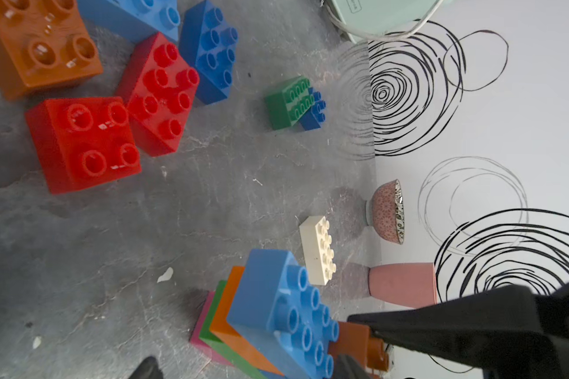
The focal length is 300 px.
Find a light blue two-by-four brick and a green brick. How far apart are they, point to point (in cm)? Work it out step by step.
Light blue two-by-four brick: at (283, 320), depth ≈ 11.1 cm
Green brick: at (289, 101), depth ≈ 26.8 cm
Difference across the image ≈ 12.7 cm
Depth difference = 26.8 - 11.1 = 15.7 cm
Straight-line distance = sqrt(difference across the image^2 + depth difference^2) = sqrt(12.7^2 + 15.7^2) = 20.2 cm
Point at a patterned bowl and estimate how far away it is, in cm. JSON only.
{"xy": [386, 217], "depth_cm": 53.5}
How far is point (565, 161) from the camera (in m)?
0.568
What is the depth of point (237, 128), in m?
0.233
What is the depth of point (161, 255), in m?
0.163
